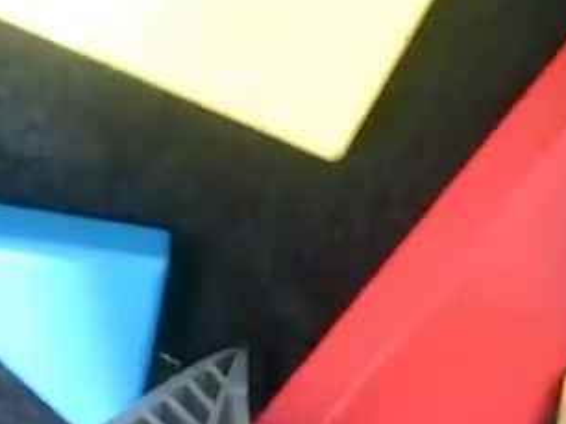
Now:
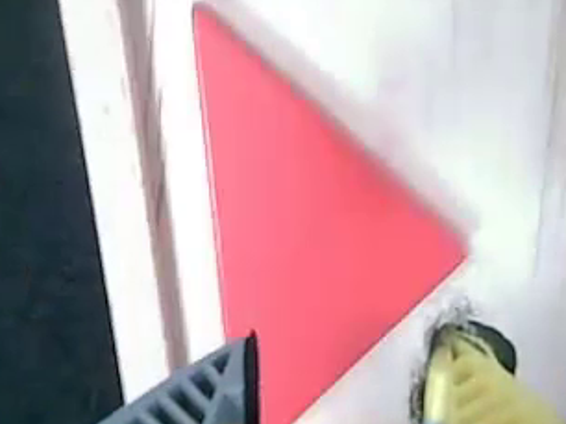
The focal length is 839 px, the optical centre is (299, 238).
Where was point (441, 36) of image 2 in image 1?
out of view
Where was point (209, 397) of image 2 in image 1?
on the gripper
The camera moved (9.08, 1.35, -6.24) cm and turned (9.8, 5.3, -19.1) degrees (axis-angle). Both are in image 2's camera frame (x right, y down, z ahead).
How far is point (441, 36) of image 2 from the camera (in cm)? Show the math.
Same point in image 1: out of view, so can't triangulate
Estimated depth ≈ 14.1 cm
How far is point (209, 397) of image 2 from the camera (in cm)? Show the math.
Same point in image 1: it moves with the camera, so can't triangulate
Estimated depth ≈ 11.4 cm
